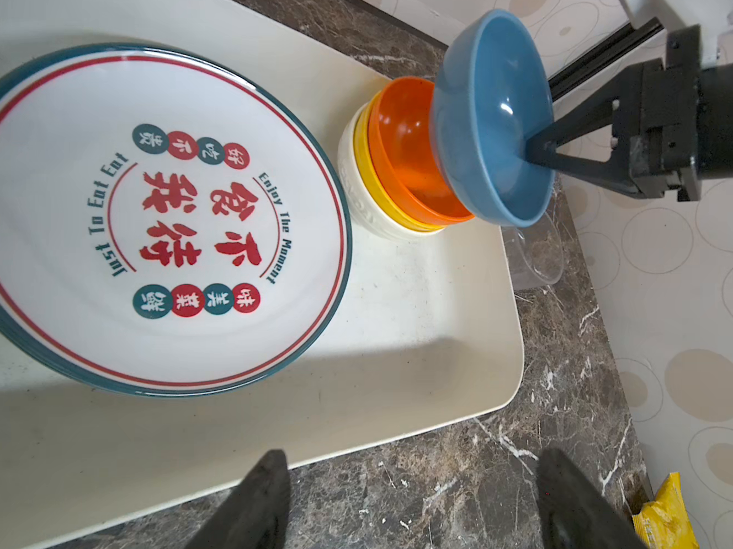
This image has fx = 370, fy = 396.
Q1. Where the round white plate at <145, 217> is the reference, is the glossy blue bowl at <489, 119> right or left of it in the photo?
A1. right

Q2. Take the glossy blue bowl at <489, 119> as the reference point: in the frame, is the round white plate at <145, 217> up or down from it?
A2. down

